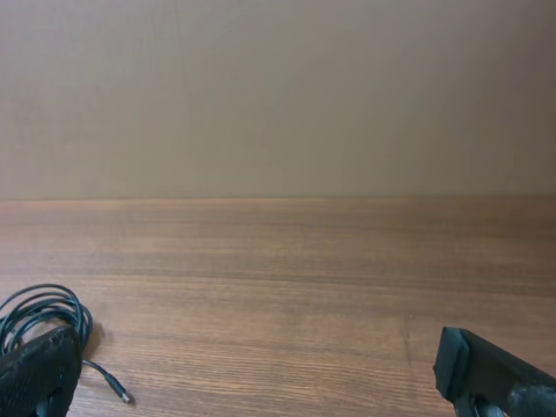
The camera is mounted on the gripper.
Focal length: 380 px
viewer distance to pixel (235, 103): 22.5 in
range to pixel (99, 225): 22.9 in
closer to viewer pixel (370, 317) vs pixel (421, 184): Pixel (370, 317)
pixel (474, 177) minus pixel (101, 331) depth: 8.5 in
